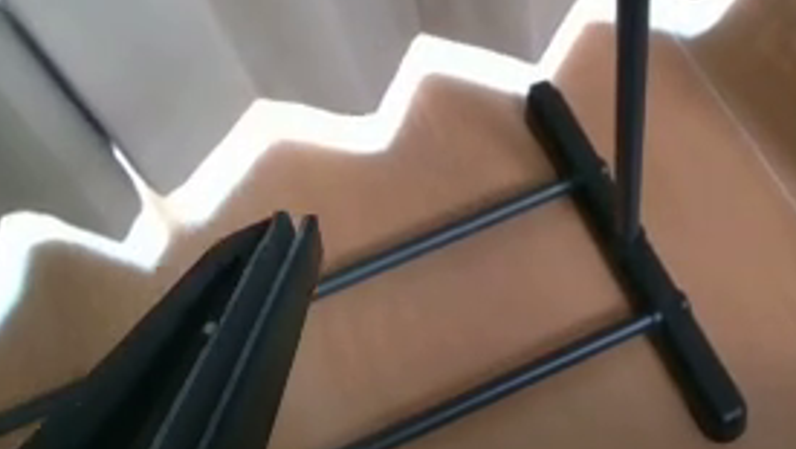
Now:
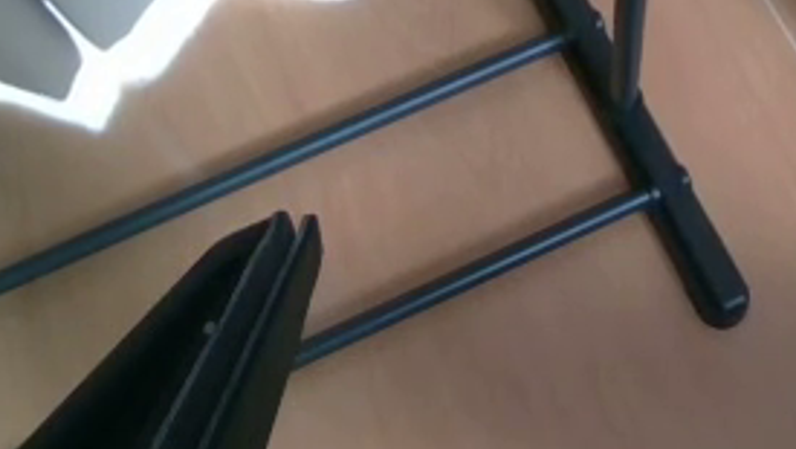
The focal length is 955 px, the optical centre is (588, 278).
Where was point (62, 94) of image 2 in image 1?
[121, 235]
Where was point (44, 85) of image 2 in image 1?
[107, 227]
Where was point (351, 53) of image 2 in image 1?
[382, 199]
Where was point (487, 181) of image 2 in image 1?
[503, 309]
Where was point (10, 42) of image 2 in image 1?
[81, 186]
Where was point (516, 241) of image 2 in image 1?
[529, 362]
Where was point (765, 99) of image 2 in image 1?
[756, 234]
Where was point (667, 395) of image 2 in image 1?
out of view
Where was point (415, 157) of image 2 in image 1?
[437, 289]
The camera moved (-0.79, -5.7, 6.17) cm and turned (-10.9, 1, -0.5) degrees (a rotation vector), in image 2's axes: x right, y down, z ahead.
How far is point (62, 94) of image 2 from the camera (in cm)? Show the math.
Match in image 1: (121, 235)
Lens distortion: small
Corrected for the turn = (121, 235) rotated by (10.9, -1, 0.5) degrees = (88, 44)
Disparity in y = 44 - 94 = -50 px
Pixels from centre = 44 - 278 = -234 px
Depth = (focal length * move down - pixels from centre * move ahead) / disparity = (955 * (-5.7) - (-234) * 6.17) / (-50) = (-5443.5 - (-1443.78)) / (-50) = -3999.72 / (-50) = 80.0 cm
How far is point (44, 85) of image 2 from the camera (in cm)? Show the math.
Match in image 1: (107, 227)
Lens distortion: small
Corrected for the turn = (107, 227) rotated by (10.9, -1, 0.5) degrees = (73, 35)
Disparity in y = 35 - 85 = -50 px
Pixels from centre = 35 - 278 = -243 px
Depth = (focal length * move down - pixels from centre * move ahead) / disparity = (955 * (-5.7) - (-243) * 6.17) / (-50) = (-5443.5 - (-1499.31)) / (-50) = -3944.19 / (-50) = 78.9 cm
